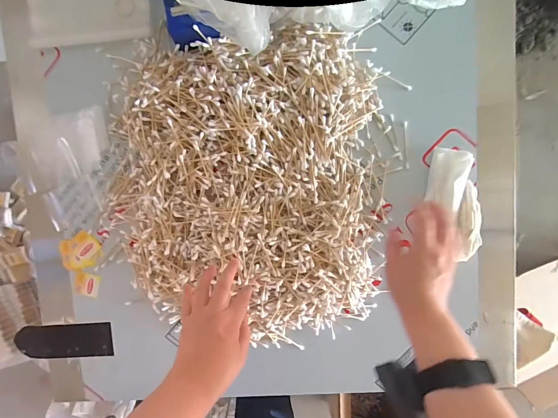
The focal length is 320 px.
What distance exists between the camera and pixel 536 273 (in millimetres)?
973

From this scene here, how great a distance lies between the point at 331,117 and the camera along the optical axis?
46.2cm

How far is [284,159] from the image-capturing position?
0.477 m

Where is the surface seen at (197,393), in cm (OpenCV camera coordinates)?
(-8.4, 18.8, 31.8)

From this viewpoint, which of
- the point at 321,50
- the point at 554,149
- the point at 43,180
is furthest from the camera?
the point at 554,149

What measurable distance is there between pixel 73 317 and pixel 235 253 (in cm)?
32.2

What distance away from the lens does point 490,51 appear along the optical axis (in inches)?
19.57

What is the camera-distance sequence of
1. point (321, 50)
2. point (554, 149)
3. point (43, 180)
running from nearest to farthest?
point (321, 50) < point (43, 180) < point (554, 149)

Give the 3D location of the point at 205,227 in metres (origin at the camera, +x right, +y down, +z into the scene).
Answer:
(-0.115, 0.029, 0.481)

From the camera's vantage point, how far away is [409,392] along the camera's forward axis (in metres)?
0.359

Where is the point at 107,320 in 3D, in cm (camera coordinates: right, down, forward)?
(-29.4, 19.0, 52.0)

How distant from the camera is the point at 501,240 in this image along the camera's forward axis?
0.528 m

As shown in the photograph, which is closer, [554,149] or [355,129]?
[355,129]

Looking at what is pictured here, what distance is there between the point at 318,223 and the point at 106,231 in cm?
34.9

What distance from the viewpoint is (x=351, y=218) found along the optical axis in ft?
1.596

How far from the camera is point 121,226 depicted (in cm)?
51.1

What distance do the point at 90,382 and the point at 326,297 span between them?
42.9 cm

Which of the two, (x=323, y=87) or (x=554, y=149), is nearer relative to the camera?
(x=323, y=87)

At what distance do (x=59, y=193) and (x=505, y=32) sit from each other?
72.9 centimetres

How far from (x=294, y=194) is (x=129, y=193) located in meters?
0.265

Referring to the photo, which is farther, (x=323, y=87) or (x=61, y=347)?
(x=61, y=347)

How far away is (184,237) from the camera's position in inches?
19.17

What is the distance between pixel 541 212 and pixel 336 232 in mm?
837
